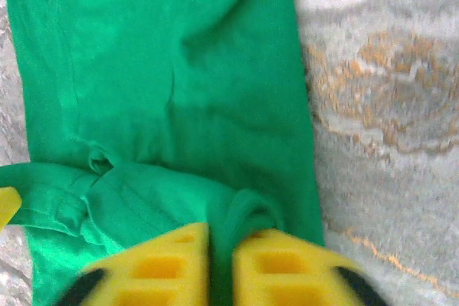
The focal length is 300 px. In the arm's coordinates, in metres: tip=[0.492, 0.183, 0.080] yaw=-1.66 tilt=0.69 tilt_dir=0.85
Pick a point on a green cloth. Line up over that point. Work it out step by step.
Green cloth: at (159, 52)
Going straight down, the gripper lands at: (283, 192)
Error right in the picture ≈ -0.071 m
Error up in the picture ≈ 0.071 m
Picture right, in the arm's axes = (cos(yaw), sin(yaw)) = (cos(-1.66), sin(-1.66)) = (-0.089, -0.996)
Picture up, in the arm's axes = (-sin(yaw), cos(yaw)) = (0.996, -0.089)
Move = error right × picture right + error up × picture up = -0.071 × (-0.089, -0.996) + 0.071 × (0.996, -0.089) = (0.077, 0.064) m
Target = tip + move = (0.492, 0.183) + (0.077, 0.064) = (0.569, 0.247) m
Length of the move = √(0.077² + 0.064²) = 0.100 m
Already lined up (within 0.02 m)? 0.100 ≥ 0.02, so no
